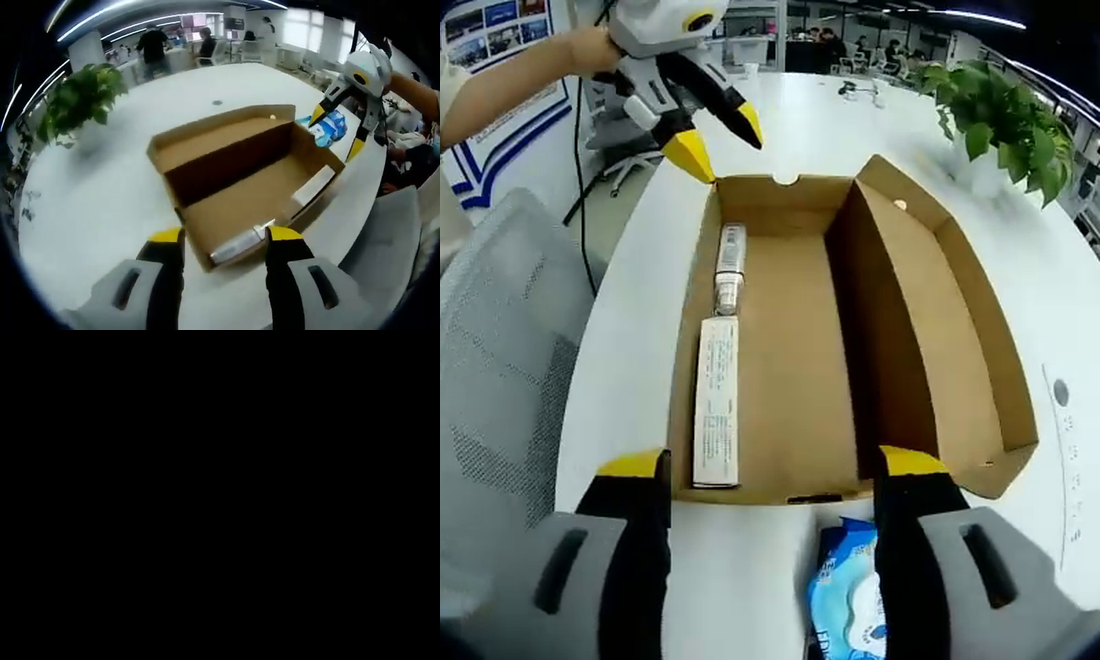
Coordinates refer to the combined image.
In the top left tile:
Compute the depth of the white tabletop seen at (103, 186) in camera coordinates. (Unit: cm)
27.8 centimeters
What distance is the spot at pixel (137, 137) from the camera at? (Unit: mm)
389 millimeters
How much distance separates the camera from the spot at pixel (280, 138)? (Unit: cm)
29.9 centimeters
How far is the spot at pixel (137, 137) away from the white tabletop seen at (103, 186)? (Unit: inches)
7.2 inches
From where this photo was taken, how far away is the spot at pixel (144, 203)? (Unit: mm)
259 millimeters
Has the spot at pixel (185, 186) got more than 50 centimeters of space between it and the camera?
no
